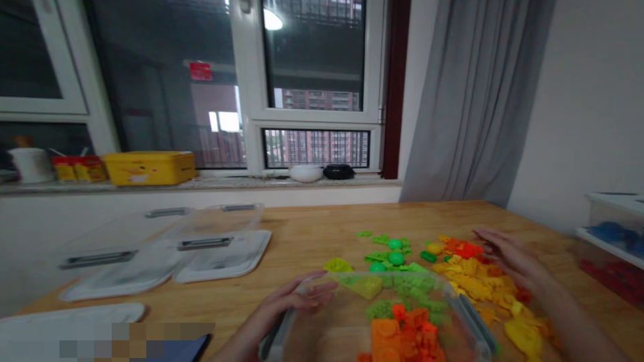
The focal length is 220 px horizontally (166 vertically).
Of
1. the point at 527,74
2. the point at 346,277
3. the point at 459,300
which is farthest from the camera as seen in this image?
the point at 527,74

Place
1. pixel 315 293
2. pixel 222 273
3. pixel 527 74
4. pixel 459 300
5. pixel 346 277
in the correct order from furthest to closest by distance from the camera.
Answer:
pixel 527 74, pixel 222 273, pixel 346 277, pixel 315 293, pixel 459 300

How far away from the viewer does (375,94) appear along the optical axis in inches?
37.05

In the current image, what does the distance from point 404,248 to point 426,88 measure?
0.797 metres

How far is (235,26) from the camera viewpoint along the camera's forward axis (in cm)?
87.0

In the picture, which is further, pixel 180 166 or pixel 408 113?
pixel 180 166

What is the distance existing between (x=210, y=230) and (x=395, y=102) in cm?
88.3

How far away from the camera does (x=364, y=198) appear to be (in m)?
1.000

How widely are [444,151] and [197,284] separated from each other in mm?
953

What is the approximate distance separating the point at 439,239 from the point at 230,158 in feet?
13.172

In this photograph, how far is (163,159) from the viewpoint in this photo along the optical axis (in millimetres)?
923

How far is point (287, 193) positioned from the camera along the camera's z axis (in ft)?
3.042

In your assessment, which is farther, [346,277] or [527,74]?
[527,74]

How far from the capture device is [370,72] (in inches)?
35.85

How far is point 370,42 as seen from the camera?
0.876 meters

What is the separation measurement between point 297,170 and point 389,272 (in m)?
0.642

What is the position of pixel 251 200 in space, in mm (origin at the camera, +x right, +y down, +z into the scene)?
(-229, 84, 823)

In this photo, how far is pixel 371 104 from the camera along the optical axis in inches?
37.48

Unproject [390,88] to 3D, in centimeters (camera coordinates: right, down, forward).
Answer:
(28.2, -52.1, 83.7)

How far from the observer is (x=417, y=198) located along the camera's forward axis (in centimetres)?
100.1

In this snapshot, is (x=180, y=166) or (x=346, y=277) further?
(x=180, y=166)

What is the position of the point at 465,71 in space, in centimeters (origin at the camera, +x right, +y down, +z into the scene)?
(55.1, -57.2, 70.6)

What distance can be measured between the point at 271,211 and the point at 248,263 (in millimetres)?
352
